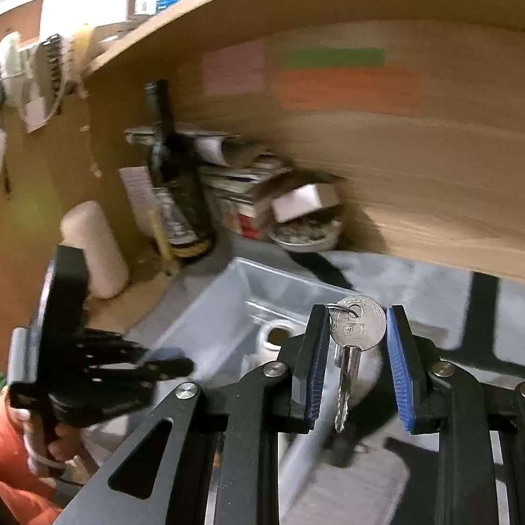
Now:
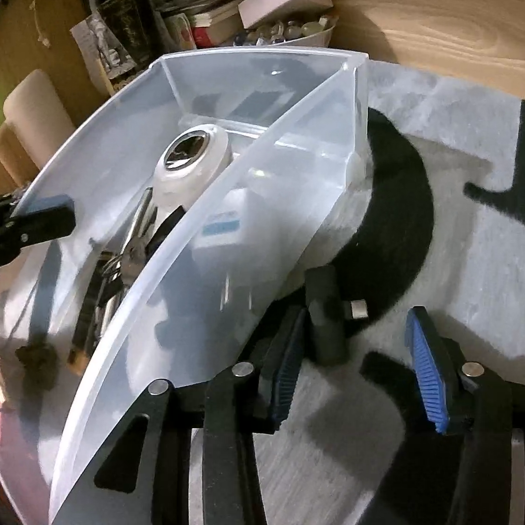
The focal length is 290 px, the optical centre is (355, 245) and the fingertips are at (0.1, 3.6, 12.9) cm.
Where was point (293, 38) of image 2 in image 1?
[315, 238]
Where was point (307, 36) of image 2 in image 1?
[325, 238]
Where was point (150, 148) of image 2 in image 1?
[222, 319]
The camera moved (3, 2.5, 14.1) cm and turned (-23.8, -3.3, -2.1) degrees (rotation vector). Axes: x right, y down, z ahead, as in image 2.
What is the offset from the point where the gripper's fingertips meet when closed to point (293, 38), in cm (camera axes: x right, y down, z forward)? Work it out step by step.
Match in image 1: (315, 238)
Lens distortion: too large to triangulate
Estimated depth ≈ 21.4 cm
Right of the camera ≈ -5.8 cm
Down from the camera ≈ -19.3 cm
From the fingertips = (right, down, depth) - fingertips = (-5.8, -19.3, 21.4) - (0.1, 3.6, 12.9) = (-5.9, -22.9, 8.5) cm
Is that point where the fingertips would close? no
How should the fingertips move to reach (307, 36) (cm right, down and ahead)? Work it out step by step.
Match in image 1: (325, 238)
Lens distortion: too large to triangulate
Estimated depth ≈ 21.4 cm
Right of the camera ≈ -4.4 cm
Down from the camera ≈ -19.4 cm
From the fingertips = (right, down, depth) - fingertips = (-4.4, -19.4, 21.4) - (0.1, 3.6, 12.9) = (-4.5, -23.0, 8.5) cm
Is that point where the fingertips would close? no
